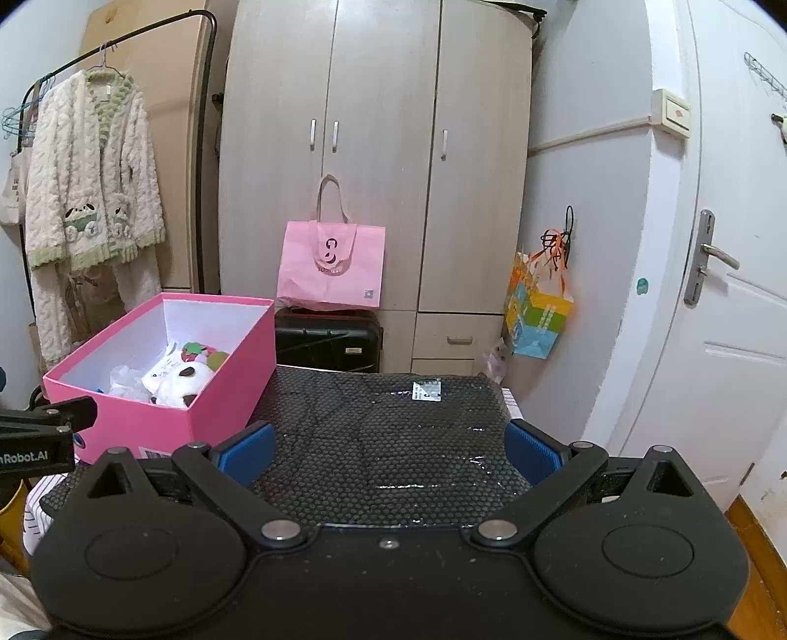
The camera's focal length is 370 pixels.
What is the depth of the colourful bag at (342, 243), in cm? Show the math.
Actual span ≈ 31.0 cm
Edge pixels: (284, 238), (384, 248)
Span in the image = √((384 − 284)² + (248 − 238)²) = 100 px
Distance = focal length × actual span / span in the image = 370 × 31.0 / 100 = 114.7 cm
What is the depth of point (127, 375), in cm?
37.2
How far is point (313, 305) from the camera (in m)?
1.094
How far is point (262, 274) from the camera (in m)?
1.176
